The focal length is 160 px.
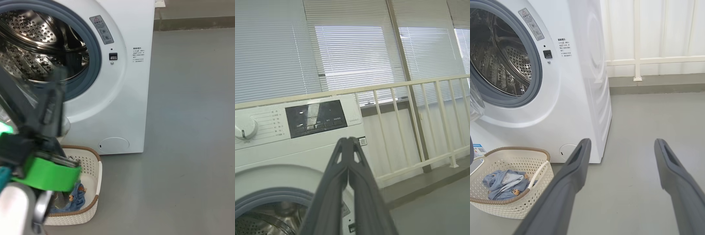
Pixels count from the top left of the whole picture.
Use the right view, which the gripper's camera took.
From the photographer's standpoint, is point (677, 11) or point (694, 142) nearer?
point (694, 142)

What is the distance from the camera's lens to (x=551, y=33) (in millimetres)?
429

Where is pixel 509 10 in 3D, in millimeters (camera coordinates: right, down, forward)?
(-198, -273, 441)

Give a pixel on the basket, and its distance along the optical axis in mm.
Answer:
[506, 202], 471 mm

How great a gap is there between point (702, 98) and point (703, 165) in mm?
625

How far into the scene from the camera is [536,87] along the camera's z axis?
0.553 m

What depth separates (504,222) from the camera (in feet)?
1.871

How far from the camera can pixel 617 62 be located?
48.80 inches

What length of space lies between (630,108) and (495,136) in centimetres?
74.6

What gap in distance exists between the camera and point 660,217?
0.459 meters

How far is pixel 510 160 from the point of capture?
0.718 m

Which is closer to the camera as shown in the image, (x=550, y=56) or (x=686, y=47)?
(x=550, y=56)

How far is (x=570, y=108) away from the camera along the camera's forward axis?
1.782ft

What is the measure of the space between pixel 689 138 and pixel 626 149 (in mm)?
311

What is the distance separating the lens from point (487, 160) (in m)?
0.680

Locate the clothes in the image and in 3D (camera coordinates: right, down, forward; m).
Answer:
(505,184), at (-0.270, 0.223, 0.587)

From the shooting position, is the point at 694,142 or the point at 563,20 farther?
the point at 694,142

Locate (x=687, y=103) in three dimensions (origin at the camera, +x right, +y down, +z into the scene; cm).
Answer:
(65.4, -9.0, 96.6)

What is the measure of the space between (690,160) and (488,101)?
0.799 metres
